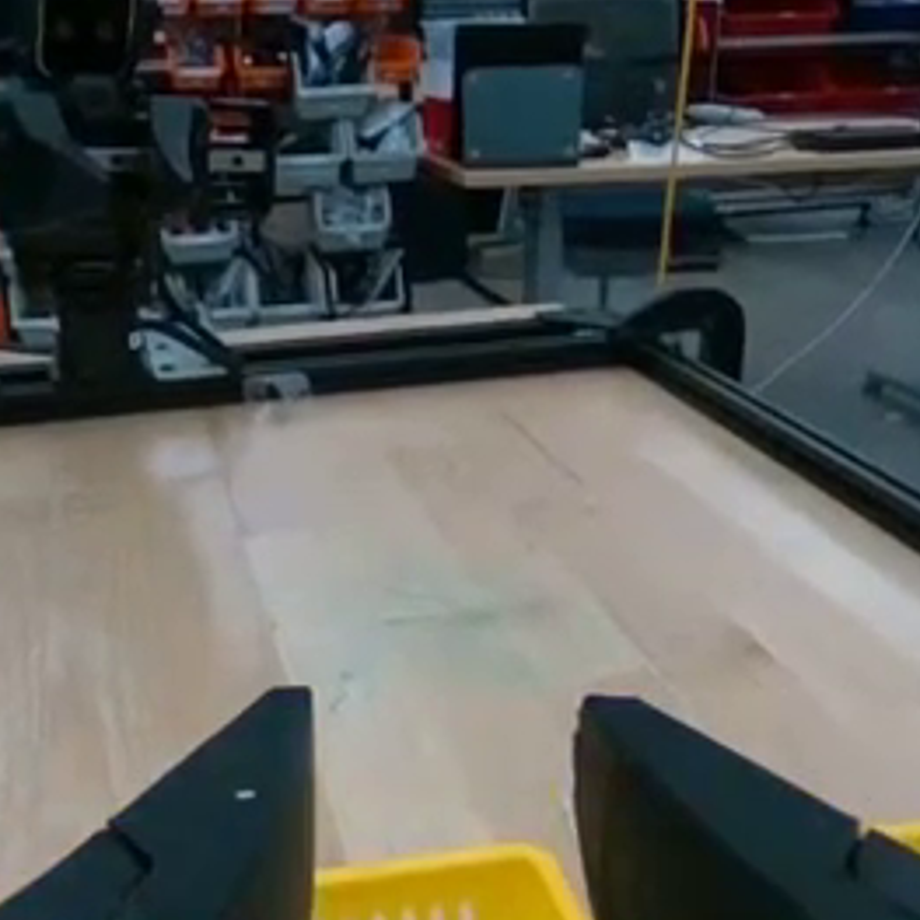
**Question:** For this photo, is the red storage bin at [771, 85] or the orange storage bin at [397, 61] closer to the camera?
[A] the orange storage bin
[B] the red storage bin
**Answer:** A

